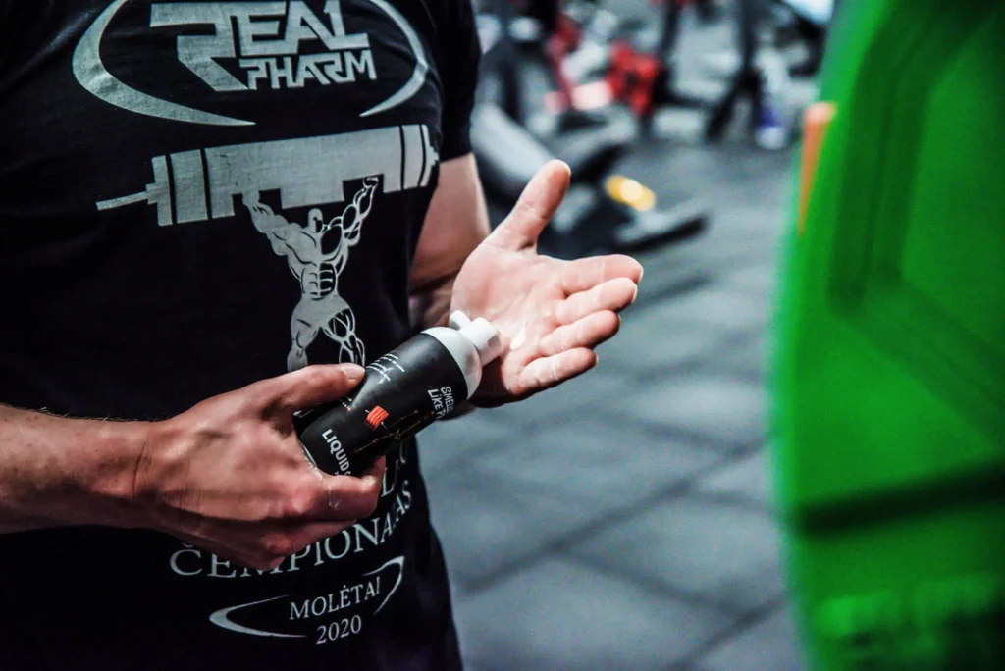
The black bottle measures 5 cm across.
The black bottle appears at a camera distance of 94 cm.
